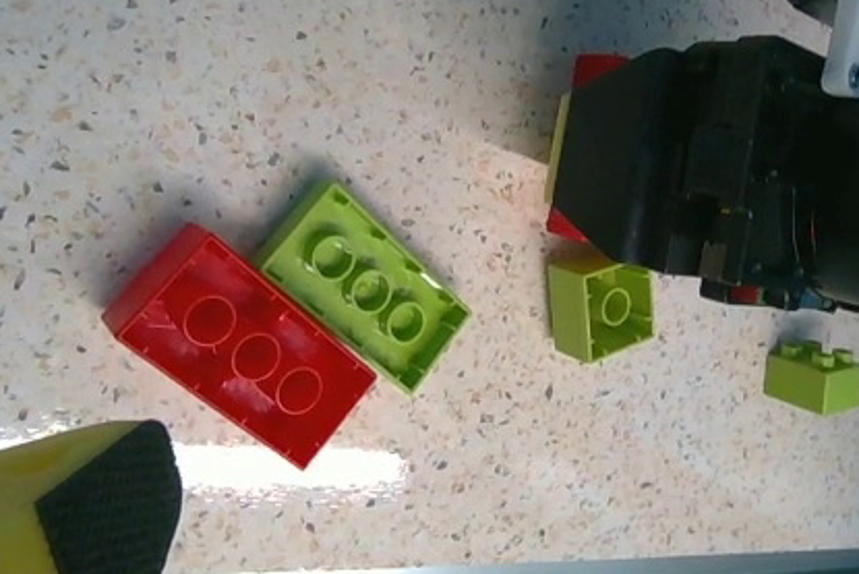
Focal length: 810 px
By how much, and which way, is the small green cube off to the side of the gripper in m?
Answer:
right: 0.025 m
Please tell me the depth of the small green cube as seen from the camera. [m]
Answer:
approx. 0.277 m
